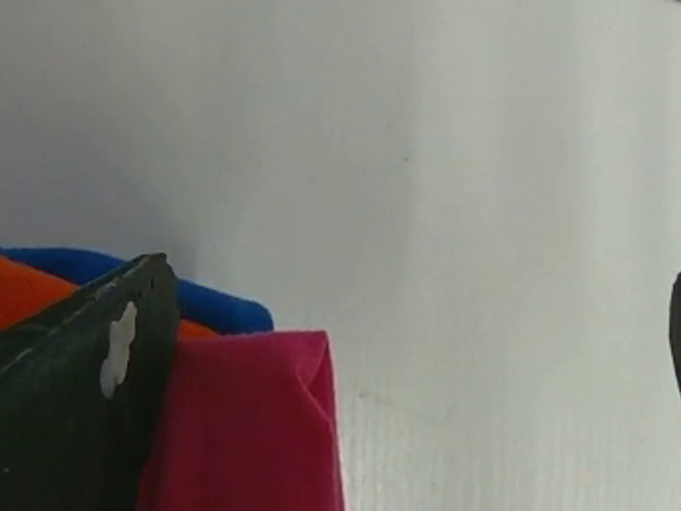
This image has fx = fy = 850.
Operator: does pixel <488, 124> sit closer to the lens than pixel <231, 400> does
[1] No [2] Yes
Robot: [1] No
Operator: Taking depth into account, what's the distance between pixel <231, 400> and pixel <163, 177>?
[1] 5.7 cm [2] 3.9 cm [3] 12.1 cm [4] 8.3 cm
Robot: [4] 8.3 cm
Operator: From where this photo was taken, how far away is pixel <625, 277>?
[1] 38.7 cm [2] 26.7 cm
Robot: [2] 26.7 cm
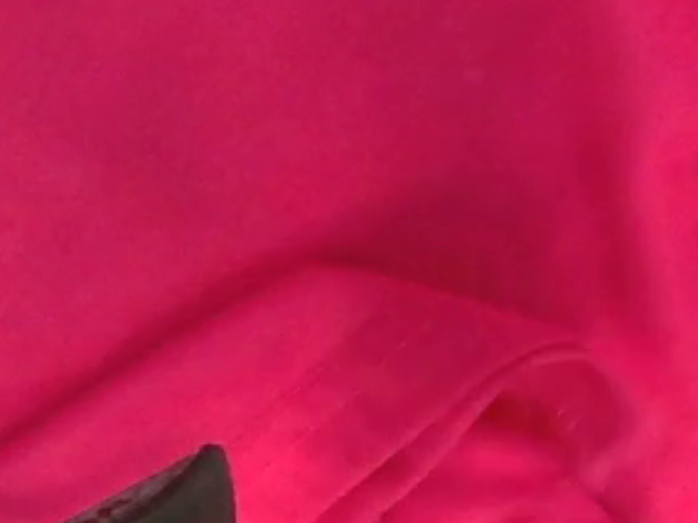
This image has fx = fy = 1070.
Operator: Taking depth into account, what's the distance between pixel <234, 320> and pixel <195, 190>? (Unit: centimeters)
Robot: 2.5 cm
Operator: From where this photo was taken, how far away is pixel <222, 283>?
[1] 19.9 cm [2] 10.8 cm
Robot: [1] 19.9 cm
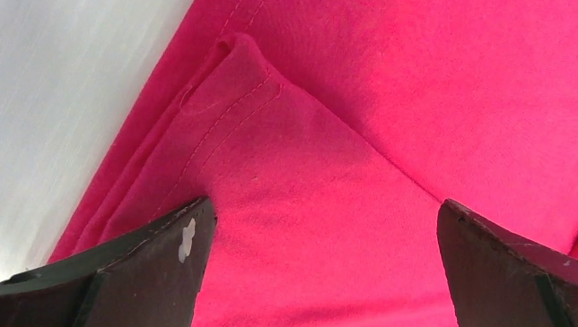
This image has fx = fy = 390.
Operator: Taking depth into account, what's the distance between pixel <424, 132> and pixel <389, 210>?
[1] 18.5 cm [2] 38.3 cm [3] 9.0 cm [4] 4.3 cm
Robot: [4] 4.3 cm
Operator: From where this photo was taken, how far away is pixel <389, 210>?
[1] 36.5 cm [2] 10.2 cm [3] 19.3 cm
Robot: [3] 19.3 cm
